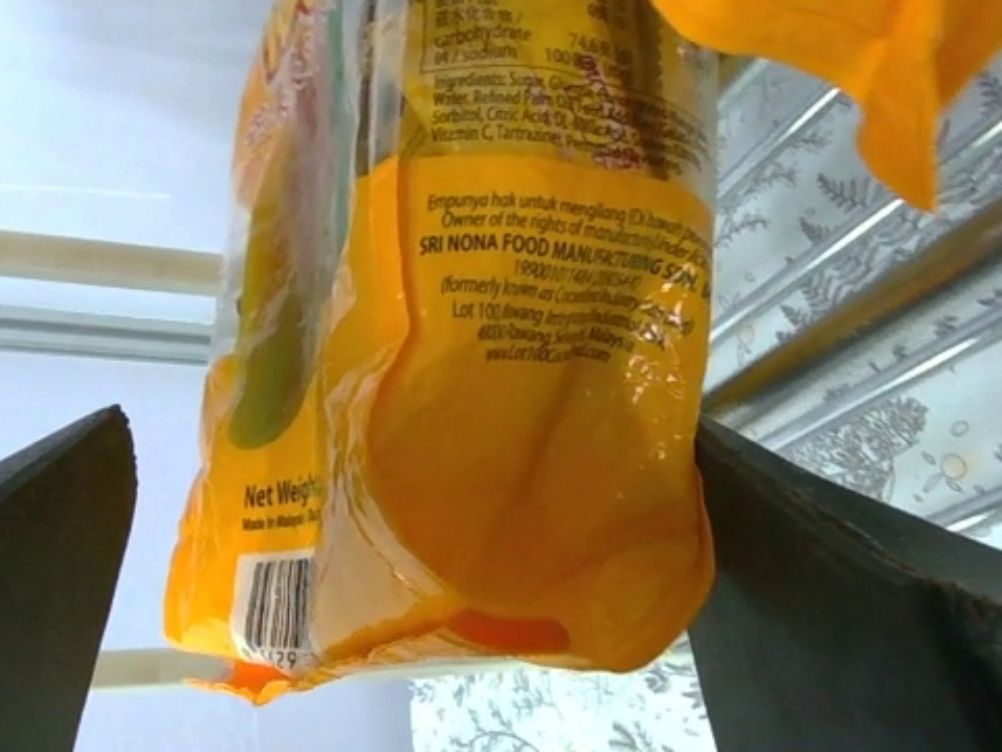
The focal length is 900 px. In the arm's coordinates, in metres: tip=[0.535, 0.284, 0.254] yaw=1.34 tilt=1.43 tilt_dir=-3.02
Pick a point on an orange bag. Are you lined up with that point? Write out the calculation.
Orange bag: pixel (444, 511)
Going straight down, the gripper lands at: (391, 429)
Error right in the picture ≈ 0.048 m
Error up in the picture ≈ -0.020 m
Picture right, in the arm's axes = (cos(yaw), sin(yaw)) = (cos(1.34), sin(1.34)) = (0.229, 0.973)
Picture up, in the arm's axes = (-sin(yaw), cos(yaw)) = (-0.973, 0.229)
Move = error right · picture right + error up · picture up = 0.048 · (0.229, 0.973) + (-0.020) · (-0.973, 0.229) = (0.030, 0.042) m
Goal = tip + move = (0.535, 0.284) + (0.030, 0.042) = (0.565, 0.326) m
Distance to move = √(0.030² + 0.042²) = 0.052 m
Lined up (within 0.02 m)? 0.052 ≥ 0.02, so no
